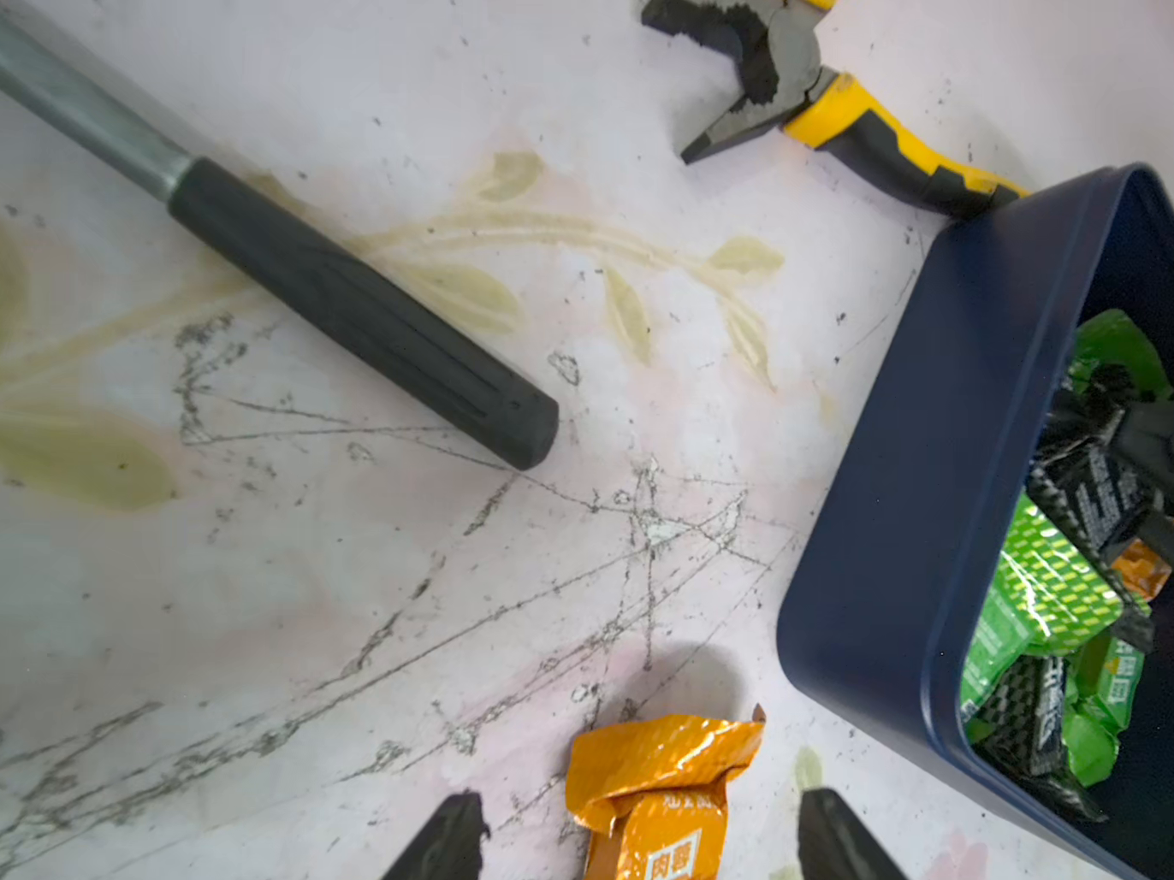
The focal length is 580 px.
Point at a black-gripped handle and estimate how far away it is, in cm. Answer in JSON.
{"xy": [290, 258], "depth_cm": 10.9}
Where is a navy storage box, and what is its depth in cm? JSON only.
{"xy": [1083, 251], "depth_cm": 16.7}
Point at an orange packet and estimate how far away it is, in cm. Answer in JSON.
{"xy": [649, 775], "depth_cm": 14.6}
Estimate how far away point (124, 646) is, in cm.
10.8
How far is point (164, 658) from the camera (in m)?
0.111
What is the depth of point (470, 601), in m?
0.140
